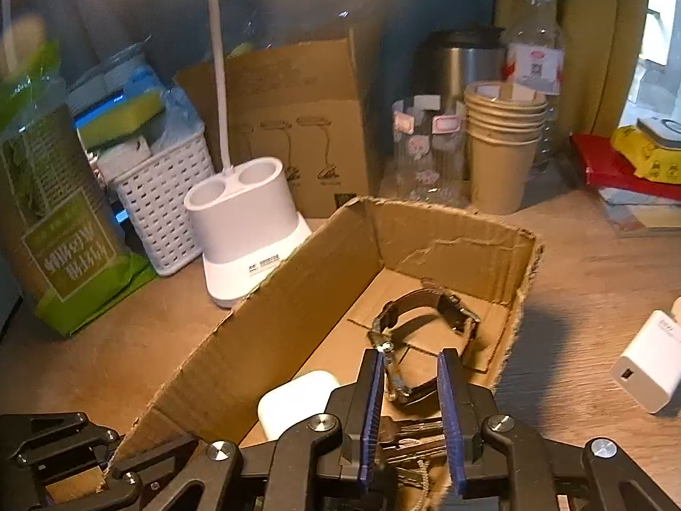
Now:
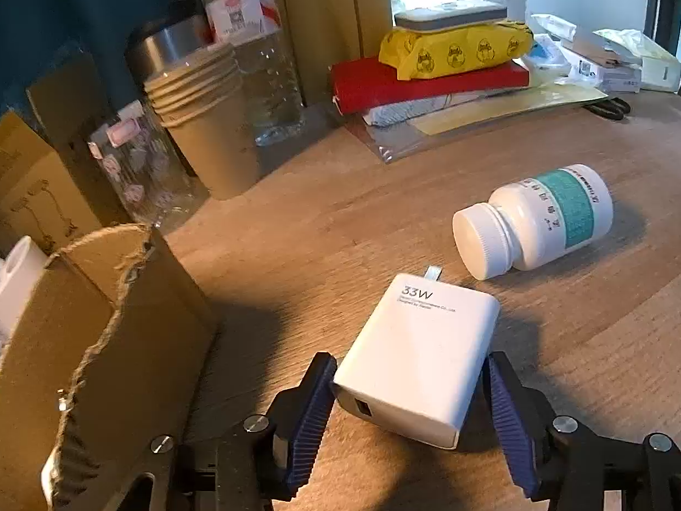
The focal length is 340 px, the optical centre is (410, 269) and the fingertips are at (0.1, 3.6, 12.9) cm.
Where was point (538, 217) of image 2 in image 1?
out of view
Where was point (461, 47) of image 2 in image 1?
[678, 166]
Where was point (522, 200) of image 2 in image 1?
out of view
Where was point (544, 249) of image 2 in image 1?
out of view
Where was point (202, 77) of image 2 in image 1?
[527, 119]
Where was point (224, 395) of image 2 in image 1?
[520, 369]
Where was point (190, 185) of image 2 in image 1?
[461, 188]
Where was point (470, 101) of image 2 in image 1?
[667, 205]
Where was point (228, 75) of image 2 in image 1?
[541, 125]
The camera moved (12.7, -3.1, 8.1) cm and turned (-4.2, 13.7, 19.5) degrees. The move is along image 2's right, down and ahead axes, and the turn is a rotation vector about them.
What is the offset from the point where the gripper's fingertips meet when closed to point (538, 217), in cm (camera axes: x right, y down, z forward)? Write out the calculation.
Match in image 1: out of view, so can't triangulate
Depth by eye ≈ 14.0 cm
Right of the camera ≈ 5.6 cm
Down from the camera ≈ -2.3 cm
From the fingertips = (right, down, depth) - fingertips = (5.6, -2.3, 14.0) - (0.1, 3.6, 12.9) = (5.5, -5.9, 1.1) cm
Between the fingers? no
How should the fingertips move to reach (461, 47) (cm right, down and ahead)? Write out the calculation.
Match in image 1: (678, 166)
Lens distortion: too large to triangulate
Depth by eye ≈ 24.4 cm
Right of the camera ≈ 4.4 cm
Down from the camera ≈ -19.1 cm
From the fingertips = (right, down, depth) - fingertips = (4.4, -19.1, 24.4) - (0.1, 3.6, 12.9) = (4.3, -22.7, 11.5) cm
Between the fingers? no
